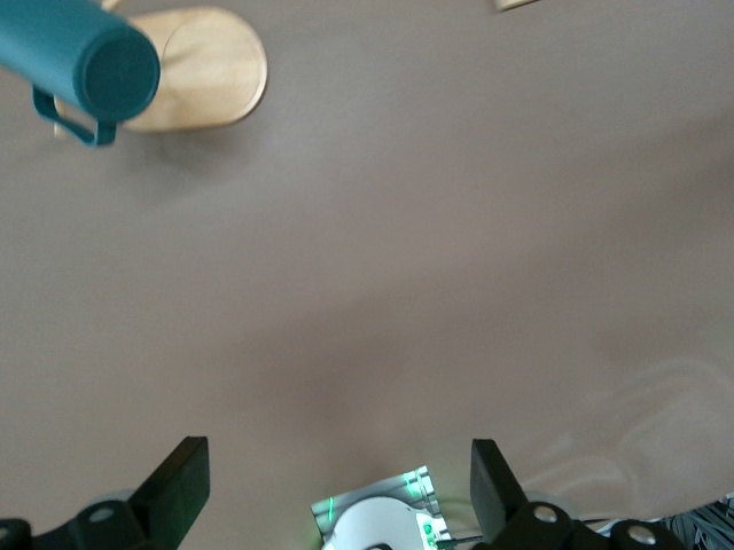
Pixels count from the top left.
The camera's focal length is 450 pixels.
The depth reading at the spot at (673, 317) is 28 inches.
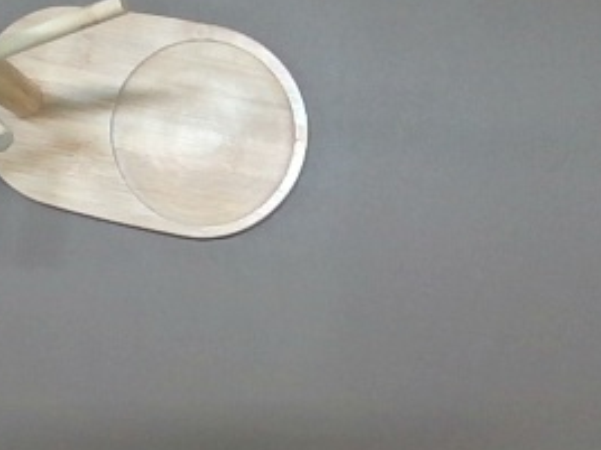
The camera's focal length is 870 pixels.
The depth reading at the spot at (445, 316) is 23 inches.
